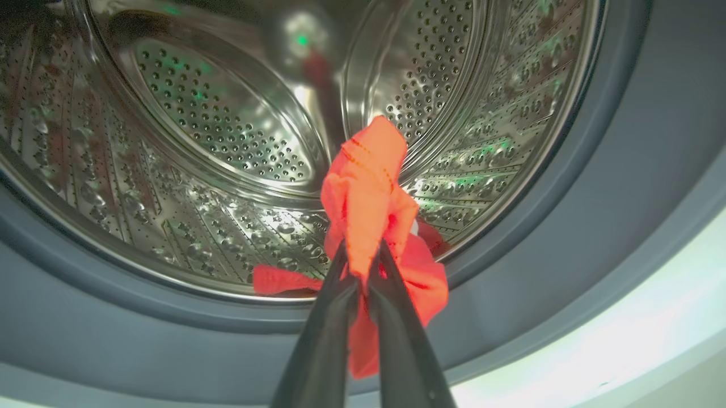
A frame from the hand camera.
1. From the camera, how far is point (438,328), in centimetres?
17.9 cm
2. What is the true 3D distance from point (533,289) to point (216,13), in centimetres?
39.3 cm
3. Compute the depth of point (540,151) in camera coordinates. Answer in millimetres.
164 mm
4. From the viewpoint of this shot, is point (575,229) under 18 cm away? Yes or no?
yes
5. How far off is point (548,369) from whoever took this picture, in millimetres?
180 mm
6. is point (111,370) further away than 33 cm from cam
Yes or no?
no
